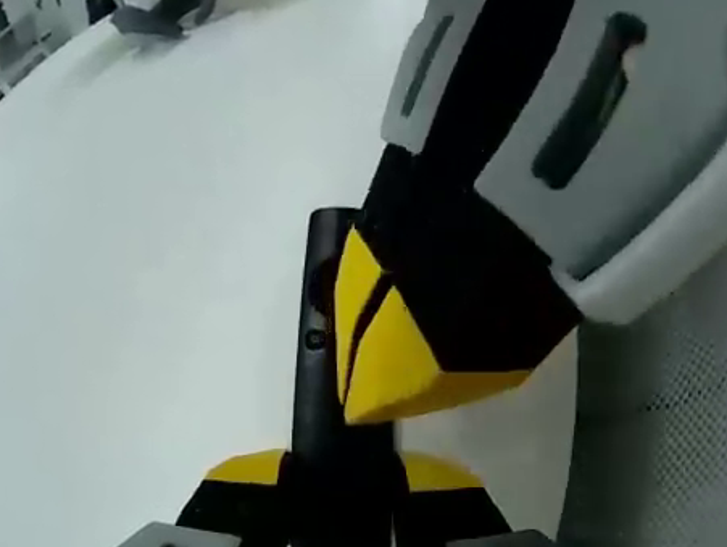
whats closer to the camera the surface at (442, 473) or the surface at (71, 147)
=> The surface at (442, 473)
how much behind the surface at (231, 425) is the surface at (355, 37)
=> 18.2 centimetres
Judge whether the surface at (197, 68) lies more than 50 centimetres away from the camera.
=> No
